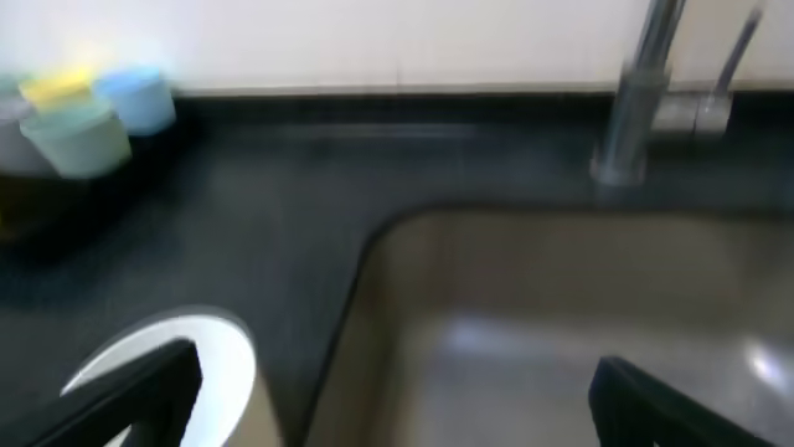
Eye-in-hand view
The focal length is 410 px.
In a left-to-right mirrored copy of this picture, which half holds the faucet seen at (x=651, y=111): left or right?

left

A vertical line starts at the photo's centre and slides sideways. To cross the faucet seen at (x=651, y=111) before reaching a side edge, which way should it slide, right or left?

right

